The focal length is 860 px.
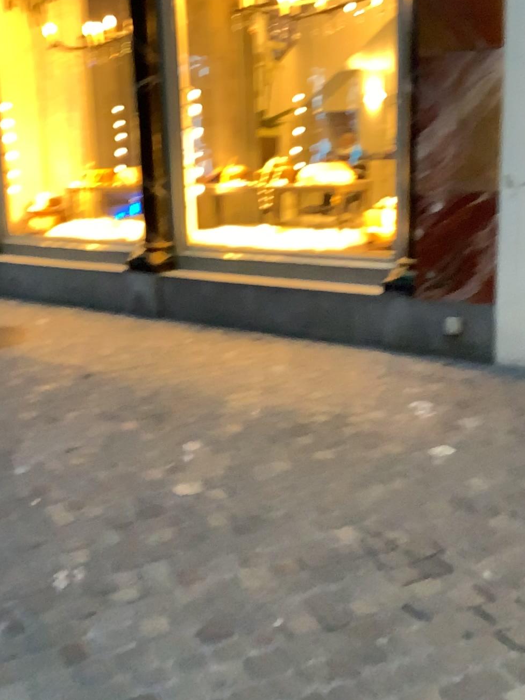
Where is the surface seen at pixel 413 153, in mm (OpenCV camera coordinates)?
(850, -1102, 4835)

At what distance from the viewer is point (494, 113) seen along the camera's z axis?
431cm

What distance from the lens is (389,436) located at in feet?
11.7

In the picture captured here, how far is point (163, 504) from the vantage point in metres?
3.02

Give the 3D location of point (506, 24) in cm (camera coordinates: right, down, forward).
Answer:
(119, -158, 417)

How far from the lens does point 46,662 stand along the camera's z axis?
7.12ft

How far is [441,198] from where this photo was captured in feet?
15.2

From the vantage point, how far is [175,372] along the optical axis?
4602 mm

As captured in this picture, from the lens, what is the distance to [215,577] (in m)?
2.53

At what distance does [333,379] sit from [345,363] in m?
0.29

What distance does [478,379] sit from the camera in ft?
14.1

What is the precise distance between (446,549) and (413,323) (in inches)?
94.6

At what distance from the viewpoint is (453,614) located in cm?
230

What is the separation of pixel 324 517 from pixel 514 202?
2.22m

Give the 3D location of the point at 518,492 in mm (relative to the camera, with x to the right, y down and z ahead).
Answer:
(869, 484, 2992)
